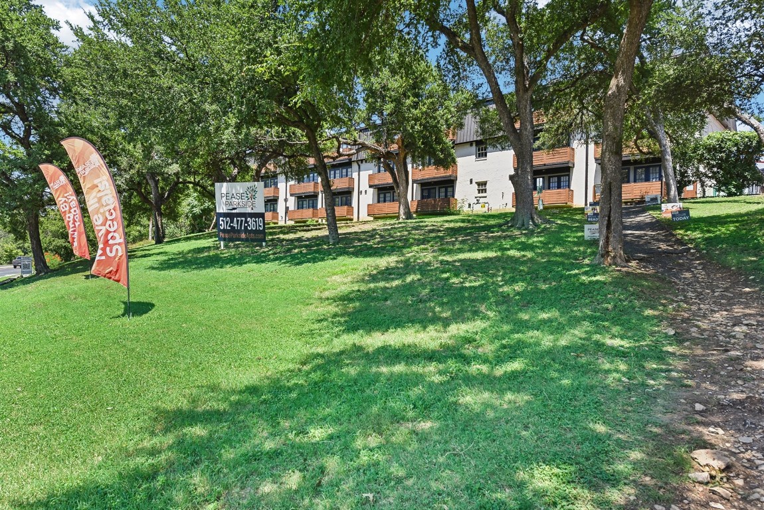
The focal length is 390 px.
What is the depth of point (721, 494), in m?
2.363
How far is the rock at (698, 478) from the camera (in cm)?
248.0
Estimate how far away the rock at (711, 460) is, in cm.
261.3
